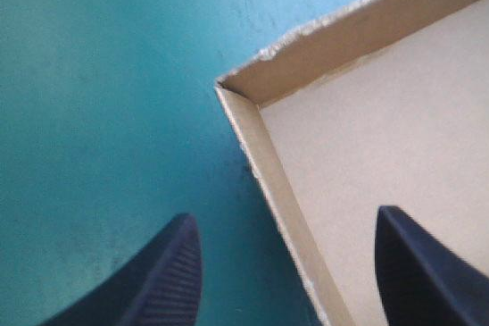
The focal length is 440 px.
find the forward offset of the box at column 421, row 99 from the fingertips along the gripper's pointing direction 193 millimetres
Is the box left or right of the robot hand? Right
